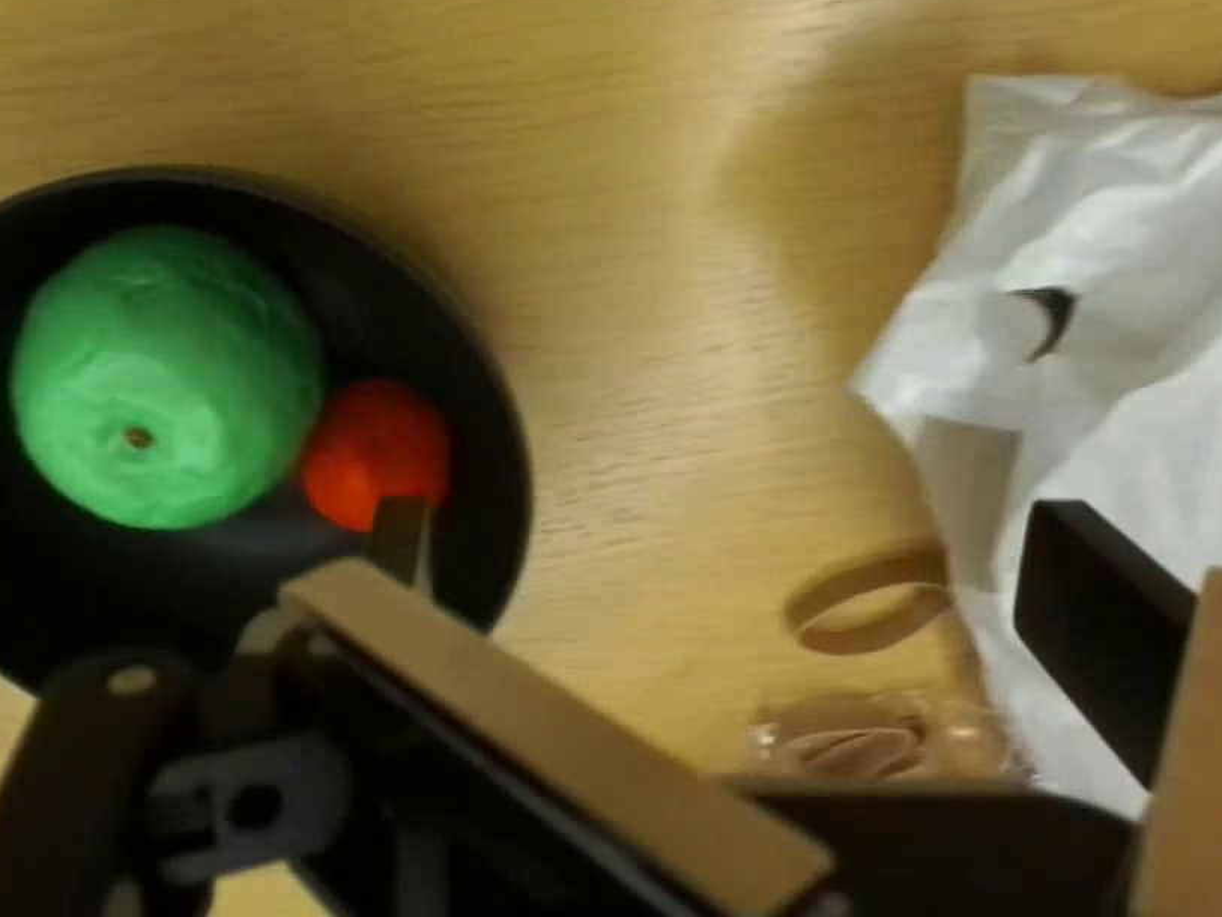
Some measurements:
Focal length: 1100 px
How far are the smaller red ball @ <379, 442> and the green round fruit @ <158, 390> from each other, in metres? ~0.061 metres
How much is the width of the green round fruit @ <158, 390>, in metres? ~0.075 metres
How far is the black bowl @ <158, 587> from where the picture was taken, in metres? ~0.346 metres
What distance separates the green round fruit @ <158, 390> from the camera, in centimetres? ~26.3 centimetres
